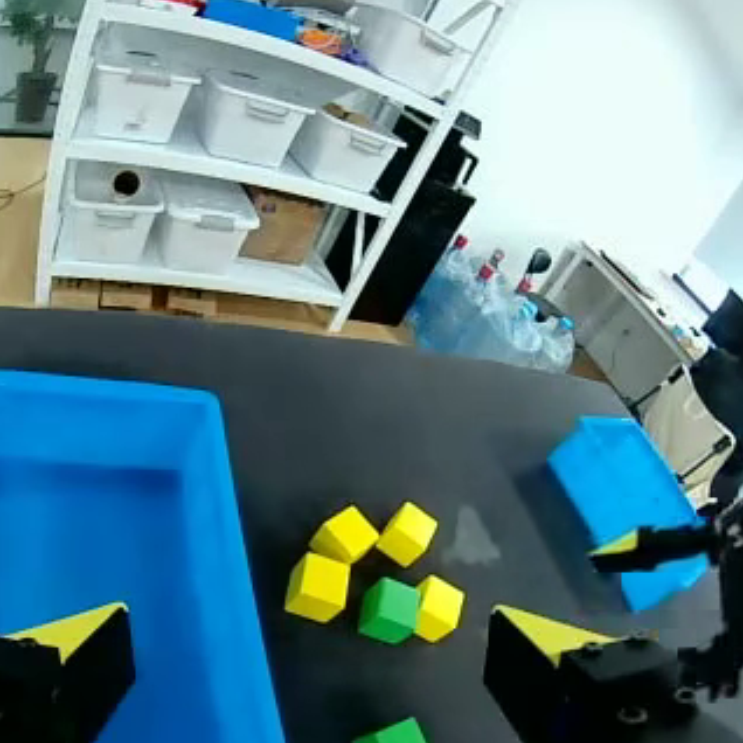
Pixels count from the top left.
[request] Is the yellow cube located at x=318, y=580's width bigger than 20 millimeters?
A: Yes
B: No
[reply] A
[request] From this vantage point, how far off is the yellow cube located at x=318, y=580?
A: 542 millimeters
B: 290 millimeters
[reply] B
